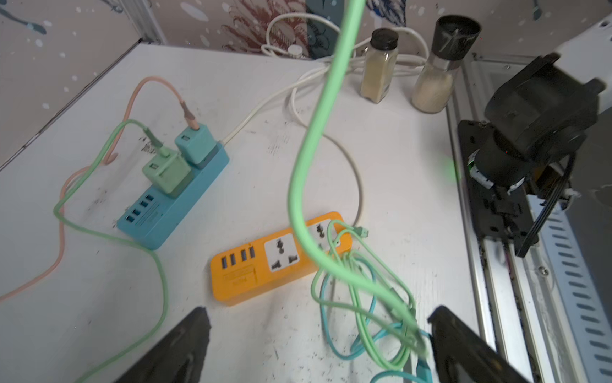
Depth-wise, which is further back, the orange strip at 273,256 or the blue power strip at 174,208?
the blue power strip
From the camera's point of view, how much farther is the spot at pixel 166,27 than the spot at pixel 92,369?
37.0 cm
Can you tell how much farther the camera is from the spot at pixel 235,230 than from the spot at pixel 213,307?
4.5 cm
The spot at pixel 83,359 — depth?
26.5 cm
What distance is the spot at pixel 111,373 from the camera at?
25.7 cm
